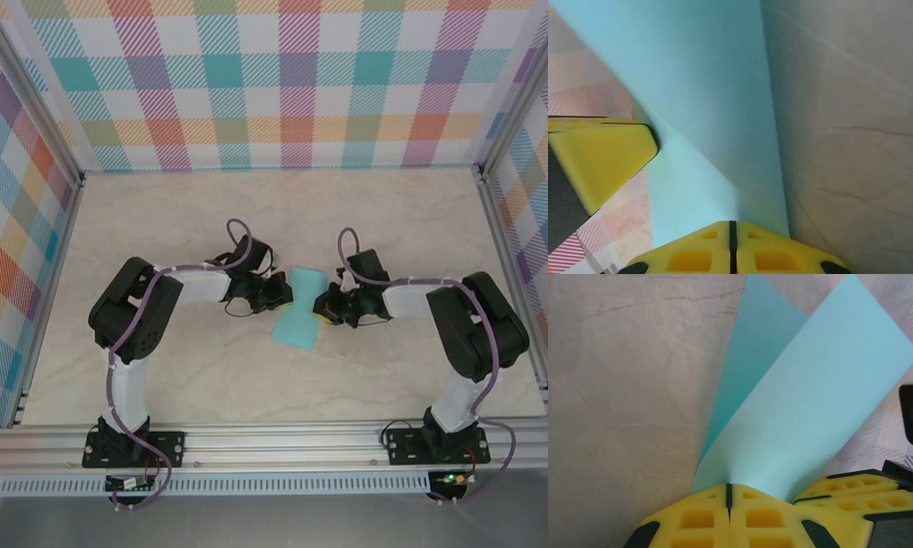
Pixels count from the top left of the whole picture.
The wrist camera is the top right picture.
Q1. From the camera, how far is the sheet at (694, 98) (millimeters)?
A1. Approximately 86 millimeters.

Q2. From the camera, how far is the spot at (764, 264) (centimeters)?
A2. Approximately 7.0 centimeters.

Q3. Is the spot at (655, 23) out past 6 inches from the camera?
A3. Nope.

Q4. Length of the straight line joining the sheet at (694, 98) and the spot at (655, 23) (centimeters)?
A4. Approximately 2.9 centimeters.

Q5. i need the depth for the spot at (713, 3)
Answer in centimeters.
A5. Approximately 6.6 centimeters.

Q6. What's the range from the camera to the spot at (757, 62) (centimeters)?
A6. Approximately 6.3 centimeters.

